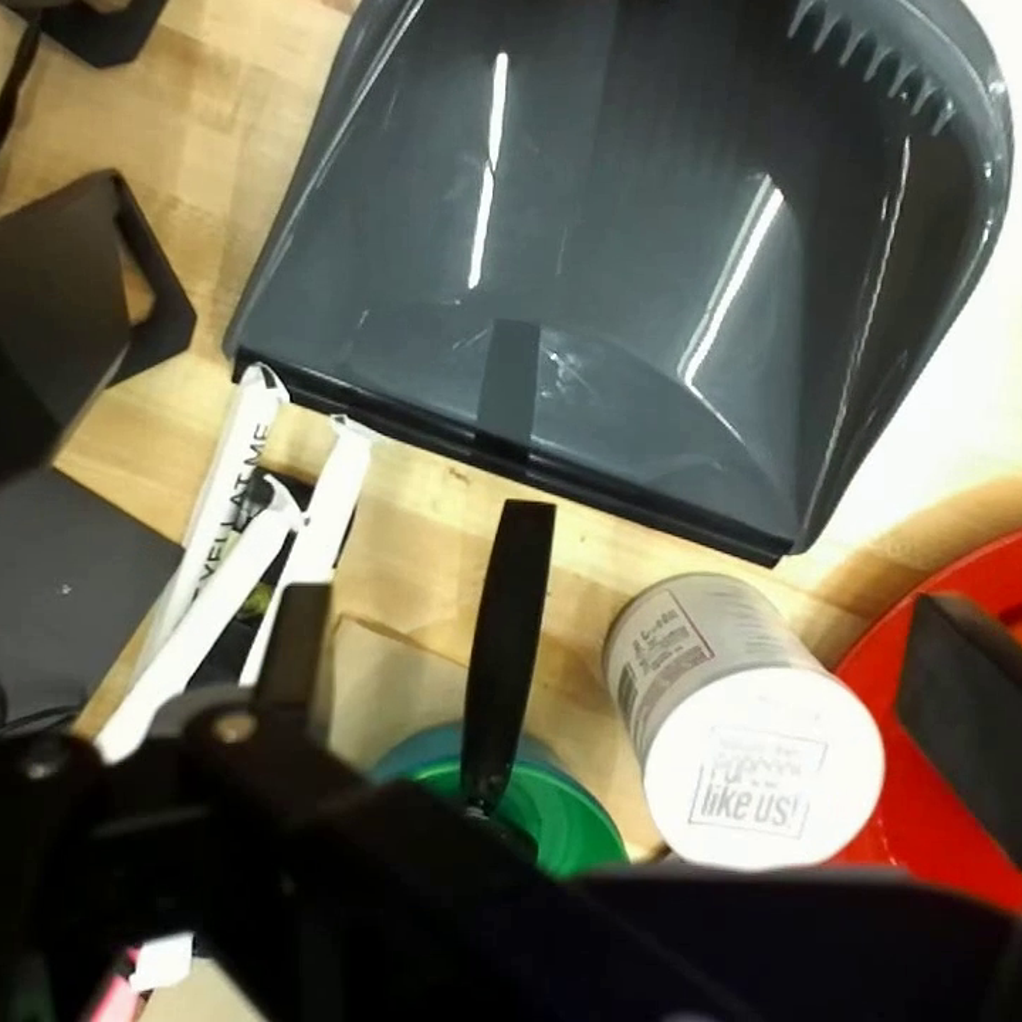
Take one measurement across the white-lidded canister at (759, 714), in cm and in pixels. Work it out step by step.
Actual span ≈ 7.1 cm
Opposite edges: (635, 757), (846, 685)
Span in the image = √((846 − 635)² + (757 − 685)²) = 223 px
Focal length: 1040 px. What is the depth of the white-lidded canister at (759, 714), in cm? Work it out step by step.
Distance = focal length × actual span ÷ span in the image = 1040 × 7.1 ÷ 223 = 33.1 cm
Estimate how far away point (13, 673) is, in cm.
39.8
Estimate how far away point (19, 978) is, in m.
0.079
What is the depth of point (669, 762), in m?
0.339
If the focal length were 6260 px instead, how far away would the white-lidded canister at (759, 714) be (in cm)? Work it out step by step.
Distance = focal length × actual span ÷ span in the image = 6260 × 7.1 ÷ 223 = 199.3 cm
